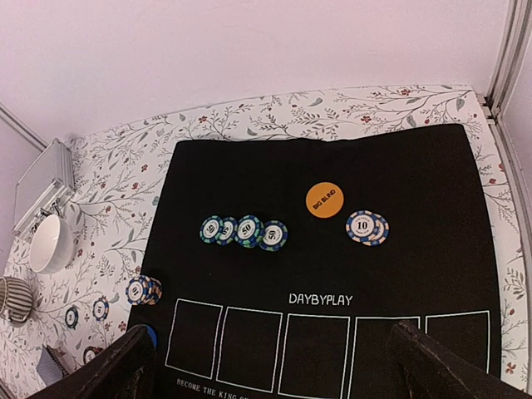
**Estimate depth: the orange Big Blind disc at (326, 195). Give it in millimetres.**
355 millimetres

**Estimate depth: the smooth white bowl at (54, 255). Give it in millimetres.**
396 millimetres

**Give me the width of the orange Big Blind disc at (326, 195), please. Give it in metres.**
0.048 metres

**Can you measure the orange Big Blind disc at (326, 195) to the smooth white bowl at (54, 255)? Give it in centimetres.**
46.4 centimetres

